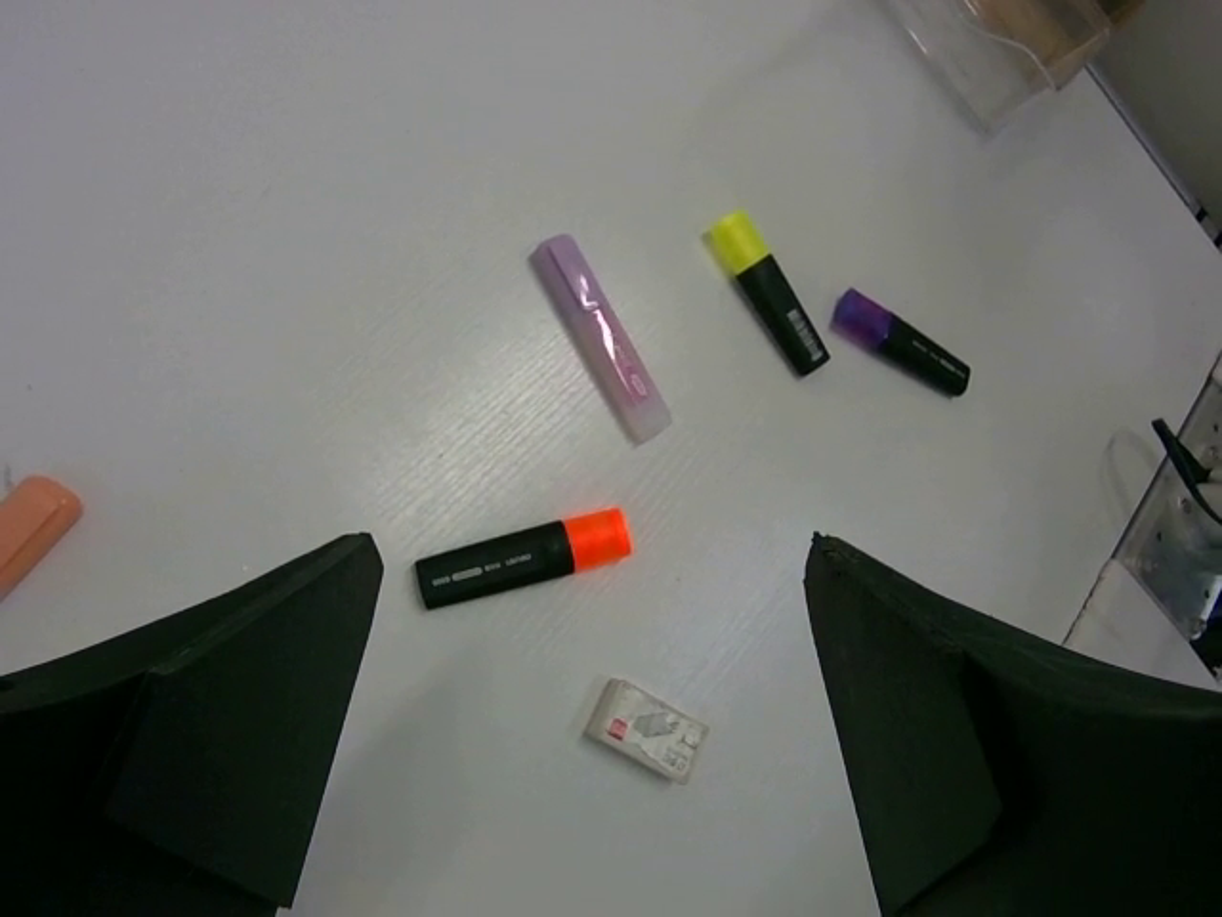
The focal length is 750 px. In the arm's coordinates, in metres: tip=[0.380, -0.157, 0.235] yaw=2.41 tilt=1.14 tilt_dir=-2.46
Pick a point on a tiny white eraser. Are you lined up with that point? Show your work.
Tiny white eraser: at (634, 725)
Going straight down, the gripper lands at: (454, 603)
Offset right in the picture ≈ 0.090 m
Offset up in the picture ≈ -0.058 m
Picture right, in the arm's axes = (cos(yaw), sin(yaw)) = (cos(2.41), sin(2.41)) = (-0.744, 0.668)
Picture up, in the arm's axes = (-sin(yaw), cos(yaw)) = (-0.668, -0.744)
Move = offset right × picture right + offset up × picture up = 0.090 × (-0.744, 0.668) + (-0.058) × (-0.668, -0.744) = (-0.028, 0.103) m
Goal = tip + move = (0.380, -0.157) + (-0.028, 0.103) = (0.352, -0.054) m
Length of the move = √((-0.028)² + 0.103²) = 0.107 m
Lined up (within 0.02 m)? 0.107 ≥ 0.02, so no
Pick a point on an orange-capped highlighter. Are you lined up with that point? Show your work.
Orange-capped highlighter: at (583, 543)
Going straight down, the gripper lands at: (454, 603)
Offset right in the picture ≈ 0.061 m
Offset up in the picture ≈ 0.029 m
Picture right, in the arm's axes = (cos(yaw), sin(yaw)) = (cos(2.41), sin(2.41)) = (-0.744, 0.668)
Picture up, in the arm's axes = (-sin(yaw), cos(yaw)) = (-0.668, -0.744)
Move = offset right × picture right + offset up × picture up = 0.061 × (-0.744, 0.668) + 0.029 × (-0.668, -0.744) = (-0.065, 0.019) m
Goal = tip + move = (0.380, -0.157) + (-0.065, 0.019) = (0.315, -0.138) m
Length of the move = √((-0.065)² + 0.019²) = 0.068 m
Lined up (within 0.02 m)? 0.068 ≥ 0.02, so no
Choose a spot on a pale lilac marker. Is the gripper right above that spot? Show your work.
Pale lilac marker: at (604, 344)
Going straight down, the gripper lands at: (454, 603)
Offset right in the picture ≈ 0.072 m
Offset up in the picture ≈ 0.135 m
Picture right, in the arm's axes = (cos(yaw), sin(yaw)) = (cos(2.41), sin(2.41)) = (-0.744, 0.668)
Picture up, in the arm's axes = (-sin(yaw), cos(yaw)) = (-0.668, -0.744)
Move = offset right × picture right + offset up × picture up = 0.072 × (-0.744, 0.668) + 0.135 × (-0.668, -0.744) = (-0.144, -0.052) m
Goal = tip + move = (0.380, -0.157) + (-0.144, -0.052) = (0.236, -0.209) m
Length of the move = √((-0.144)² + (-0.052)²) = 0.153 m
Lined up (within 0.02 m)? 0.153 ≥ 0.02, so no
